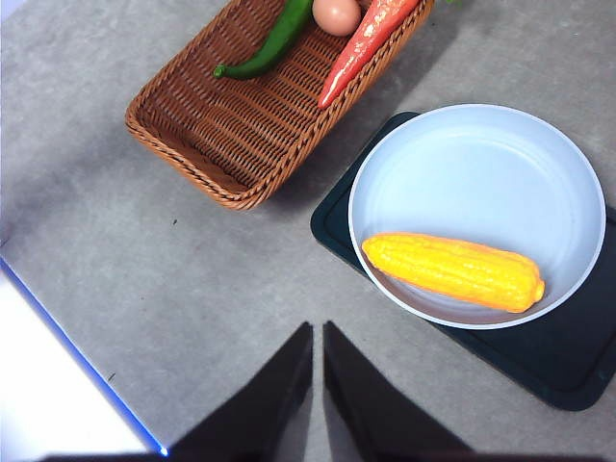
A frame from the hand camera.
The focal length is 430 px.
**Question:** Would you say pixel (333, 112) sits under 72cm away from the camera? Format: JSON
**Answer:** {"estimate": true}

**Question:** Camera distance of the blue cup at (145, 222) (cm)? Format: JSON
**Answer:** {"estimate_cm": null}

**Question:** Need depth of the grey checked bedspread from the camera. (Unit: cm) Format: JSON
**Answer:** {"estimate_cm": null}

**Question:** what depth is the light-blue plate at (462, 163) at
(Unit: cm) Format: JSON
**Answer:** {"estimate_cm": 40.1}

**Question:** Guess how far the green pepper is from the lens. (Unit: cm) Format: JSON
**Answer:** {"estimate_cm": 46.6}

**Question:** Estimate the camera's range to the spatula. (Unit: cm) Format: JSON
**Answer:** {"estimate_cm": null}

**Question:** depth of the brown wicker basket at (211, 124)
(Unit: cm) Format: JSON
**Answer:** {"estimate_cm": 47.9}

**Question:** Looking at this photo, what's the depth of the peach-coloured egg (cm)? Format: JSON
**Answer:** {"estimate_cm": 44.6}

